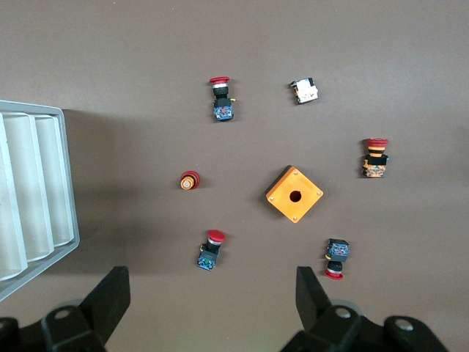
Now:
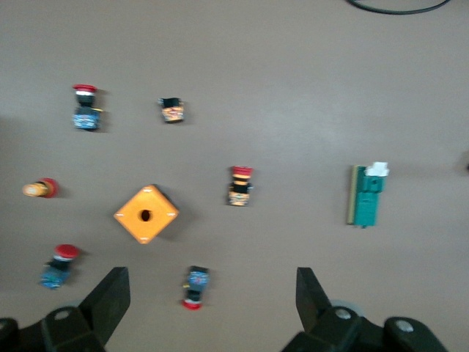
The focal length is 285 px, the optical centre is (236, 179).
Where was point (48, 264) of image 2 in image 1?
[203, 248]
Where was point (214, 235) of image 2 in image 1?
[349, 208]
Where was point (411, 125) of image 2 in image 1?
out of view
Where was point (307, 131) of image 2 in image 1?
[439, 94]
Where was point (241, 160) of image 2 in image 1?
[373, 133]
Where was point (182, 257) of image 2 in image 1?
[320, 231]
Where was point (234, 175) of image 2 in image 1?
[370, 148]
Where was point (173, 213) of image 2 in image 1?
[320, 191]
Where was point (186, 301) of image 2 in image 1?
[328, 271]
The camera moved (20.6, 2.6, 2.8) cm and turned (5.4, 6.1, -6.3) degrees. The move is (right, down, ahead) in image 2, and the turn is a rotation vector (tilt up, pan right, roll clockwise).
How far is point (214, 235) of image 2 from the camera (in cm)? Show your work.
Match in image 1: (349, 208)
Lens distortion: small
Without the rotation = (349, 208) rotated by (-5.4, -6.1, 6.3) degrees = (312, 244)
Disparity in x = 312 - 214 = 98 px
Pixels from centre = 312 - 236 = 76 px
Depth = (focal length * move right - pixels from centre * move ahead) / disparity = (285 * 20.6 - 76 * 2.8) / 98 = (5871 - 212.8) / 98 = 5658.2 / 98 = 57.7 cm
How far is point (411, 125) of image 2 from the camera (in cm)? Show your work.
Match in image 1: out of view, so can't triangulate
Depth by eye: about 58.8 cm
